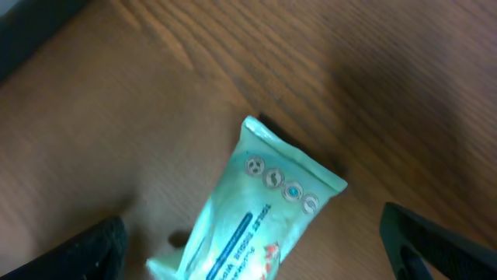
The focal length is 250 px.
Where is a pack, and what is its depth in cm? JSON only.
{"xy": [260, 204], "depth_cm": 16.9}
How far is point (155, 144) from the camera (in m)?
0.202
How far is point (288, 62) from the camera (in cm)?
21.2
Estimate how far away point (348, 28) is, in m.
0.216
